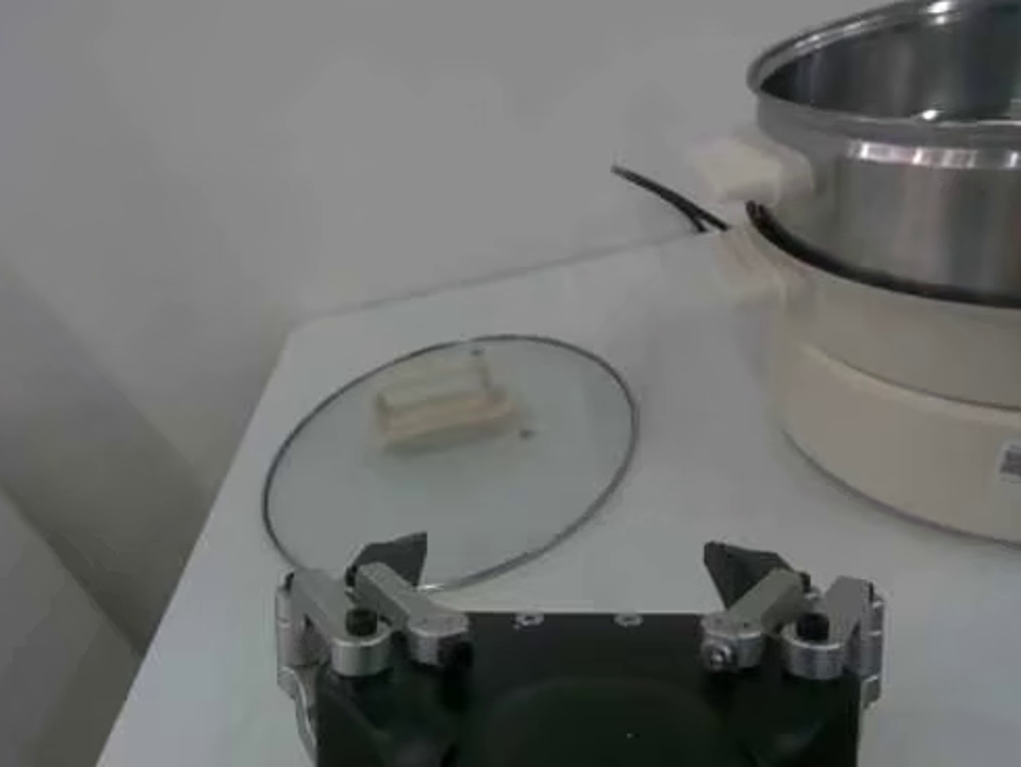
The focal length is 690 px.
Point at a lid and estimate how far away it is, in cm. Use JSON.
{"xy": [449, 455], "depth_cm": 48.2}
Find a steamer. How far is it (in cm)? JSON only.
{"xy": [986, 251], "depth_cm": 26.8}
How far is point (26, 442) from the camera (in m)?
0.777
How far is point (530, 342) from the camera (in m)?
0.586
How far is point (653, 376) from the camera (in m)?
0.514
